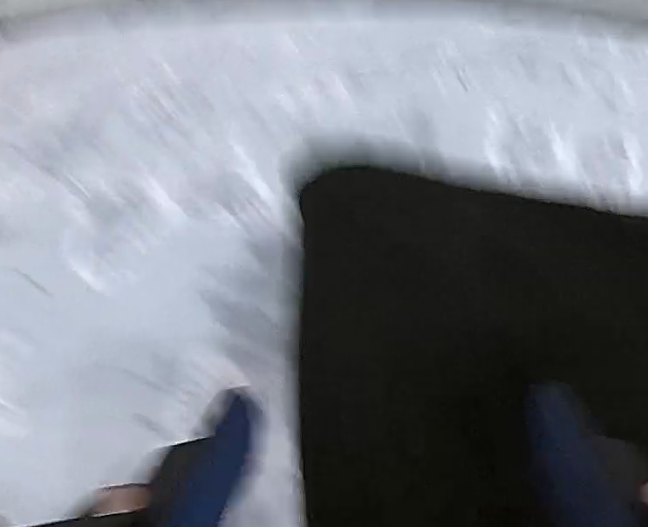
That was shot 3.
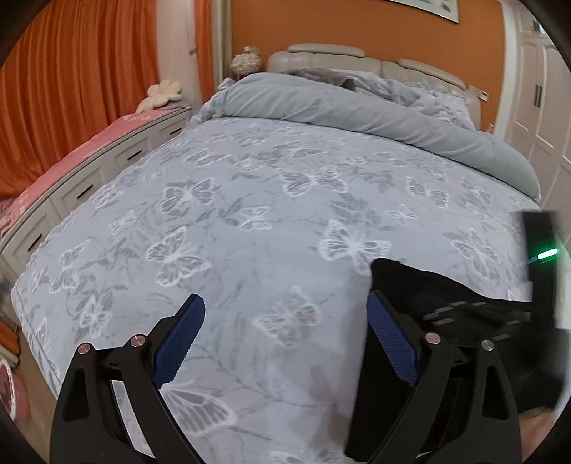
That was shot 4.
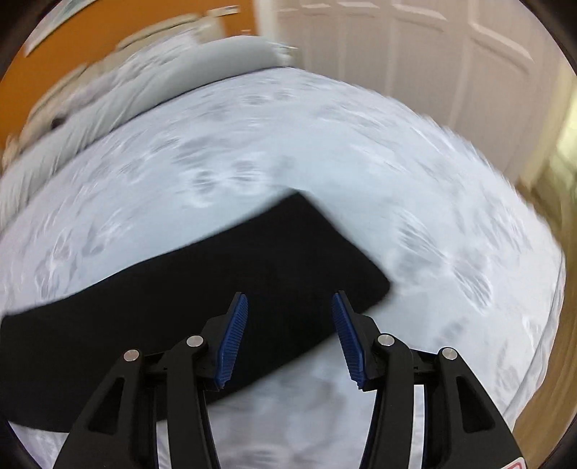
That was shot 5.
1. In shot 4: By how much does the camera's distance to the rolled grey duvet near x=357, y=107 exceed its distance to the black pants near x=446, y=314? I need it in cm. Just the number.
63.9
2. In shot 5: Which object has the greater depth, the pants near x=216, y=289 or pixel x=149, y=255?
pixel x=149, y=255
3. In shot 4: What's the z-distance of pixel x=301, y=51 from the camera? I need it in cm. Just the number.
136.4
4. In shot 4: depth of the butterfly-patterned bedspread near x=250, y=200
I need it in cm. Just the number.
42.0
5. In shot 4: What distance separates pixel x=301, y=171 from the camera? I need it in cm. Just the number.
51.1
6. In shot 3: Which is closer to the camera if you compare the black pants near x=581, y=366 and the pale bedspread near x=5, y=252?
black pants
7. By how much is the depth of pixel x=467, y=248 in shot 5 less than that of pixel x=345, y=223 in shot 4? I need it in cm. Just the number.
18.9
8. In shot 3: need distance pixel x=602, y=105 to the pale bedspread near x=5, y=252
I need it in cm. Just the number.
51.8
